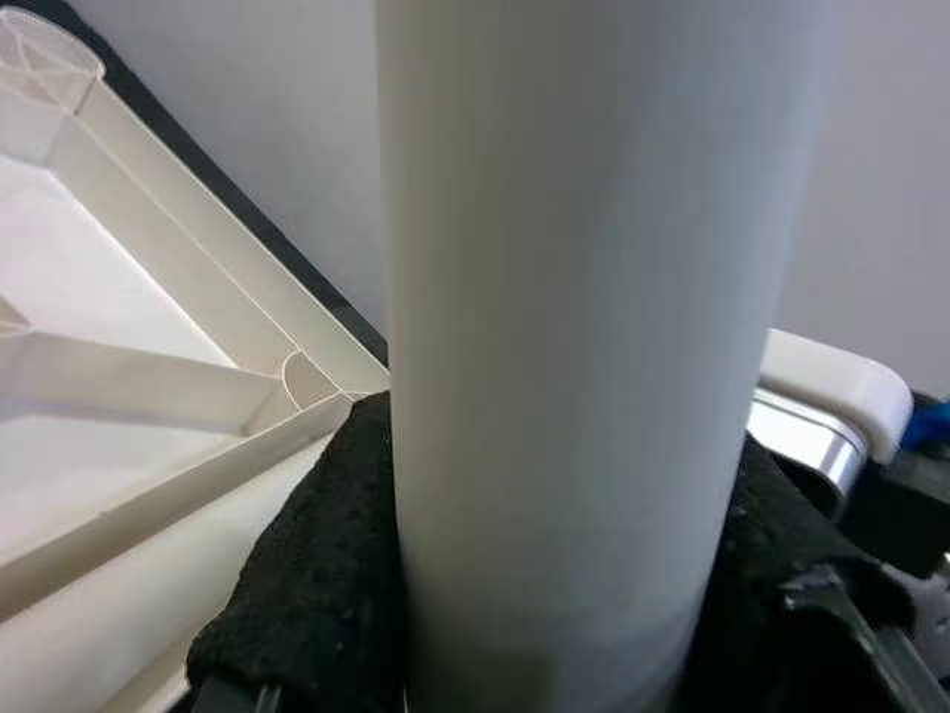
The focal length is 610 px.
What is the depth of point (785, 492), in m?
0.065
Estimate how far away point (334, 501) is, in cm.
6.3
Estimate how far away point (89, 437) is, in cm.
20.3
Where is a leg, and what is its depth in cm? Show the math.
Position in the image: (578, 340)
Edges: (392, 356), (760, 356)
Span in pixels = 760 − 392 = 368 px
Physical span ≈ 3.5 cm
Depth = focal length × physical span ÷ span in pixels = 610 × 3.5 ÷ 368 = 5.8 cm
